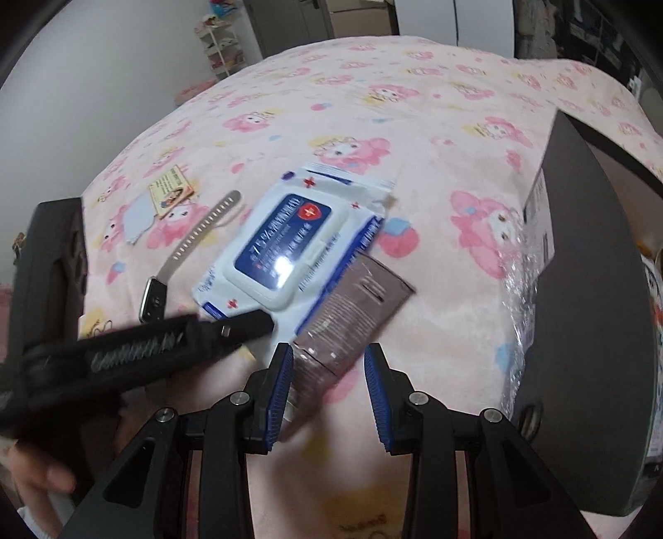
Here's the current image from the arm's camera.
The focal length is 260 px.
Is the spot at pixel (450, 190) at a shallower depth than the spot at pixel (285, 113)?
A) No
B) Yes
B
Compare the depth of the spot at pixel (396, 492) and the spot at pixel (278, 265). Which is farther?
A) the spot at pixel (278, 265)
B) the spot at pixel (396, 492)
A
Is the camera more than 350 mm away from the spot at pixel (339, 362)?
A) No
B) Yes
A
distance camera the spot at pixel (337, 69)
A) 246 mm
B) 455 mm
B
